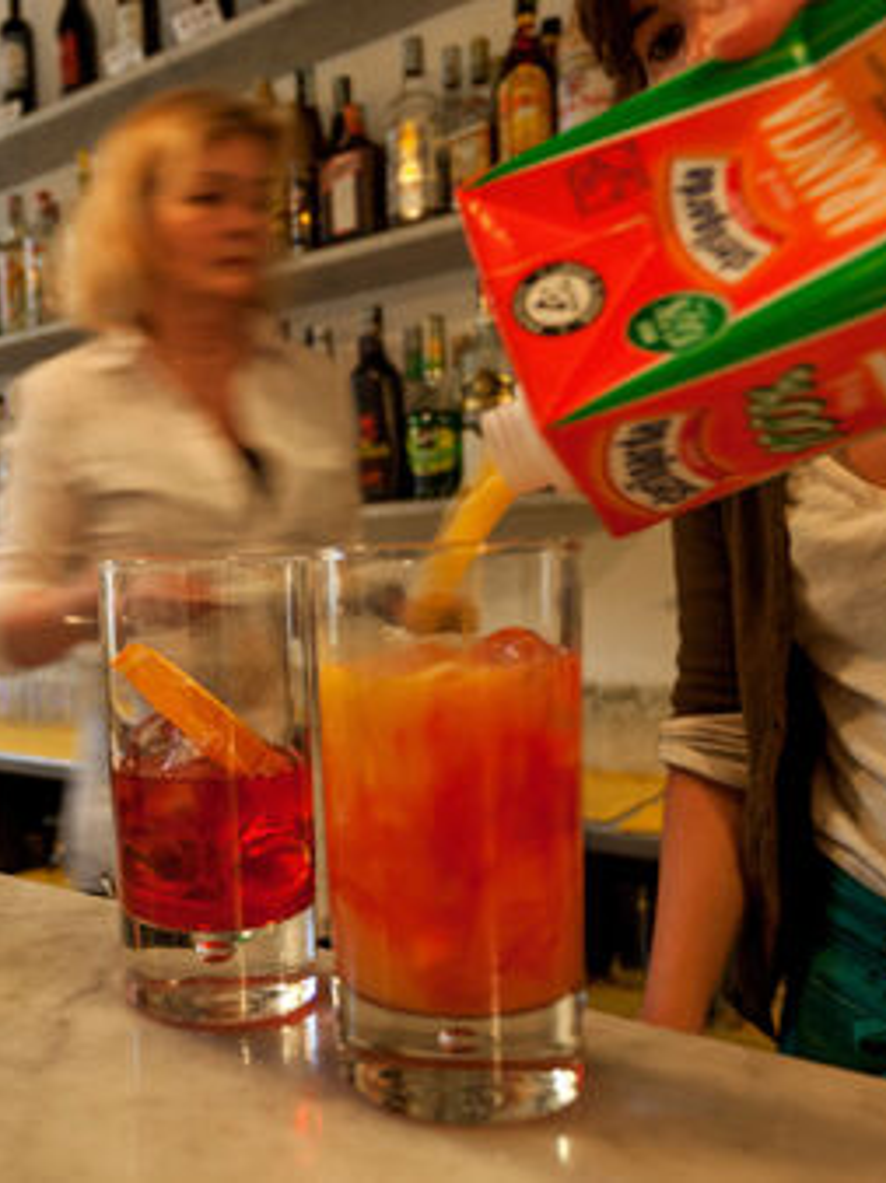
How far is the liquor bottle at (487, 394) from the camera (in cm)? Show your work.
Edge pixels: (476, 283), (477, 472)
Physical size ≈ 32.1 cm
Apparent size = √((477 - 476)² + (472 - 283)²) = 189 px
Focal length ≈ 1110 px
Depth = focal length · physical size / apparent size = 1110 · 32.1 / 189 = 188.5 cm
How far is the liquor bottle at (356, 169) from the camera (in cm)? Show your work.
Edge pixels: (346, 75), (352, 239)
Physical size ≈ 29.1 cm
Apparent size = √((352 - 346)² + (239 - 75)²) = 164 px
Depth = focal length · physical size / apparent size = 1110 · 29.1 / 164 = 197.0 cm
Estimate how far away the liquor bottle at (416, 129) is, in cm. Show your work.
Edge pixels: (407, 36), (414, 223)
Physical size ≈ 32.2 cm
Apparent size = √((414 - 407)² + (223 - 36)²) = 187 px
Depth = focal length · physical size / apparent size = 1110 · 32.2 / 187 = 191.1 cm
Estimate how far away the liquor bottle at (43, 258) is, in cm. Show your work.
Edge pixels: (45, 188), (41, 324)
Physical size ≈ 30.4 cm
Apparent size = √((45 - 41)² + (324 - 188)²) = 136 px
Depth = focal length · physical size / apparent size = 1110 · 30.4 / 136 = 248.1 cm
